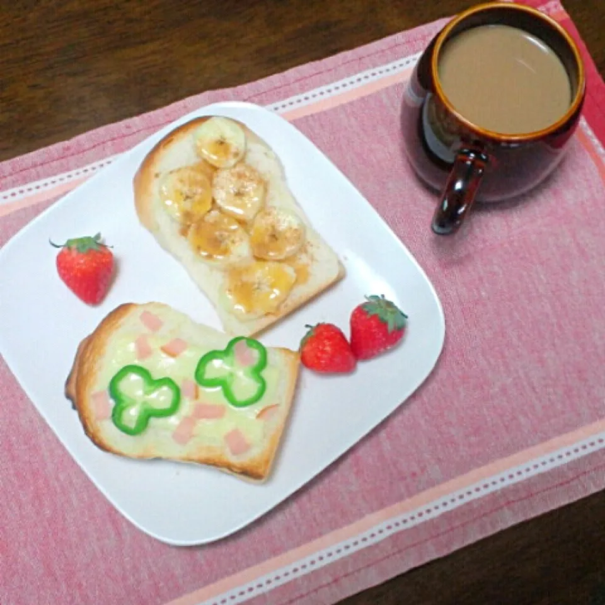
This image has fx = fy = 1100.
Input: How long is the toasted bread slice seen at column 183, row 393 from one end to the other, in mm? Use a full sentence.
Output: The object referred to as the toasted bread slice seen at column 183, row 393 is roughly 120 millimetres long.
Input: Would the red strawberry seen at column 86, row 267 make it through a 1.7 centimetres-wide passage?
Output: nope
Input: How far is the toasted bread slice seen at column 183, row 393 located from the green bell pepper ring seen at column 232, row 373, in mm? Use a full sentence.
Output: The distance from the toasted bread slice seen at column 183, row 393 to the green bell pepper ring seen at column 232, row 373 is 29 millimetres.
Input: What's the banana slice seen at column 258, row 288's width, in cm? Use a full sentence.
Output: The banana slice seen at column 258, row 288 has a width of 2.9 centimetres.
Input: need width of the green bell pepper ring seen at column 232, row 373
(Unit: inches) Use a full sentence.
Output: The real-world width of the green bell pepper ring seen at column 232, row 373 is close to 1.5 inches.
